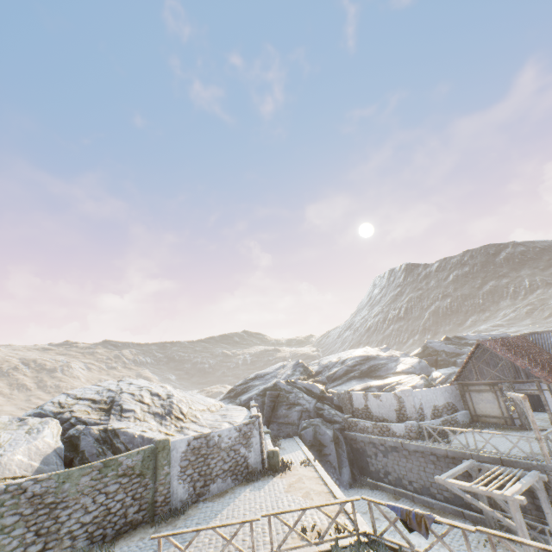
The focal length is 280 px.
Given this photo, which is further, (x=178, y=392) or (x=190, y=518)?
(x=178, y=392)

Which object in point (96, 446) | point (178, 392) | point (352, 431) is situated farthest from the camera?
point (178, 392)

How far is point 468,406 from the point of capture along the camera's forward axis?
69.5 ft

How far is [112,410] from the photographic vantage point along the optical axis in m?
19.4

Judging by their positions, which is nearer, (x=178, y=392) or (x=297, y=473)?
(x=297, y=473)

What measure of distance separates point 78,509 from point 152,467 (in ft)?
9.42

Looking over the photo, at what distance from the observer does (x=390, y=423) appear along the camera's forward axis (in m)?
21.5

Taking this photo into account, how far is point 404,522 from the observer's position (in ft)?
28.2

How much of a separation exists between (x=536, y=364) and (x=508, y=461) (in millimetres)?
8208

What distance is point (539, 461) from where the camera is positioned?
43.6ft

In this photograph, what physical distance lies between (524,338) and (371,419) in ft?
48.4

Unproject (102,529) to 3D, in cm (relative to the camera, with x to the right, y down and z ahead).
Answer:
(-713, 1038, 1132)

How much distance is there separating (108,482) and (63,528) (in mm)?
1785

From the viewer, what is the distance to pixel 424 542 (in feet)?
45.2

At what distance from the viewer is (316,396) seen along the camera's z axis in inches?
1070

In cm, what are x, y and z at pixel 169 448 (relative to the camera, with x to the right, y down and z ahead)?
(-528, 853, 1369)

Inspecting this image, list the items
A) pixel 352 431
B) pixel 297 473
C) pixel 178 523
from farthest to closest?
pixel 352 431 → pixel 297 473 → pixel 178 523

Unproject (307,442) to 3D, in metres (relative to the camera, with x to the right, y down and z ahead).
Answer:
(2.59, 13.73, 22.70)

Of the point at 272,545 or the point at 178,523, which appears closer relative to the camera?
the point at 272,545

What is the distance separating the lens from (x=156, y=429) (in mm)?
17109

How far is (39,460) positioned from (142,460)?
4.85 m

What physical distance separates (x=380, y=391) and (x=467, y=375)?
955 centimetres

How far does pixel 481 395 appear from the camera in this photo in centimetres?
2050
